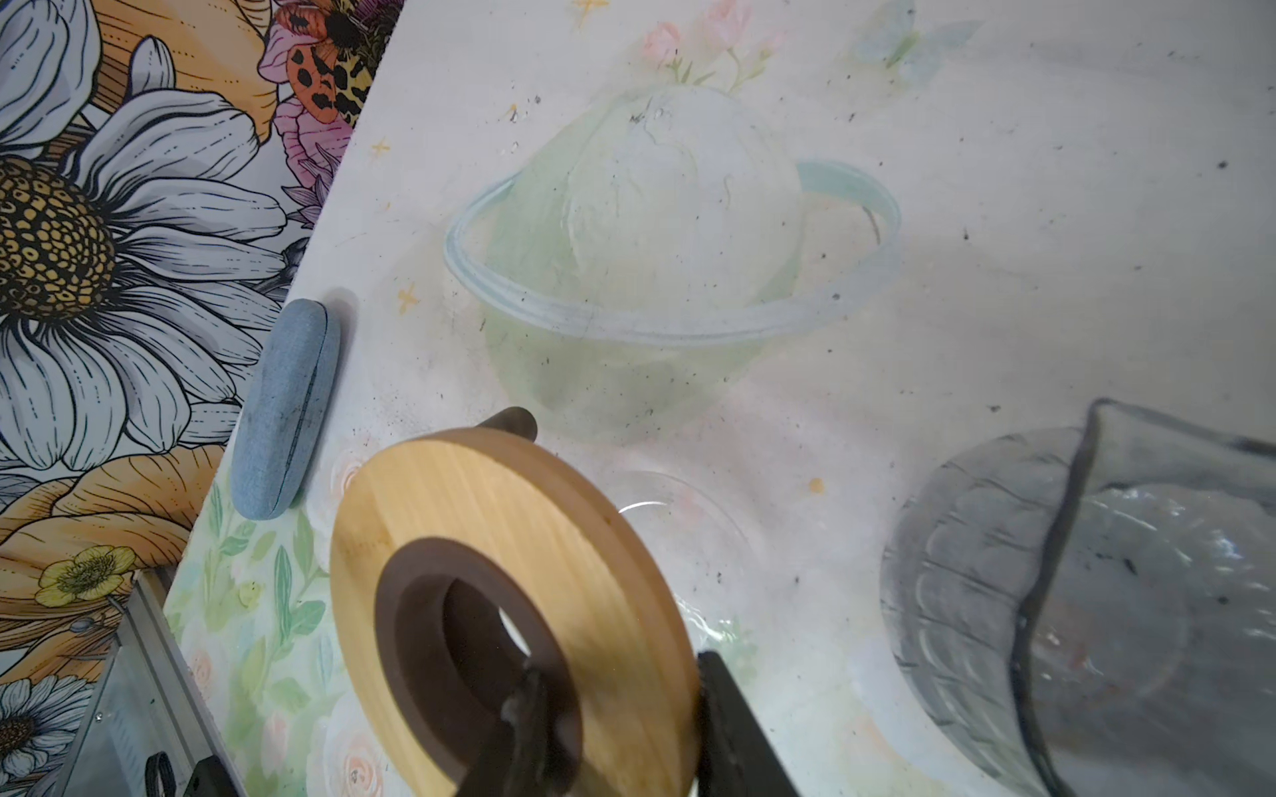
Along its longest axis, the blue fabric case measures 6 inches.
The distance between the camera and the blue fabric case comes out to 13 inches.
